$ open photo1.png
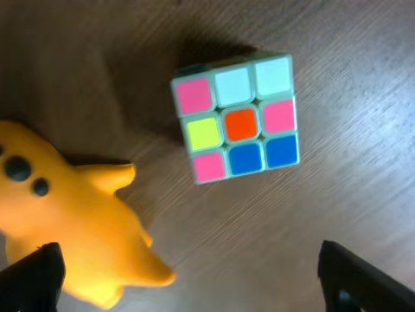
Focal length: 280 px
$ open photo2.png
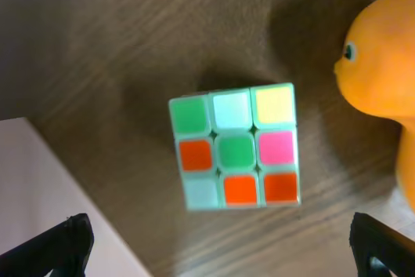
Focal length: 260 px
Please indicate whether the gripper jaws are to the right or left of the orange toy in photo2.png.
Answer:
Left.
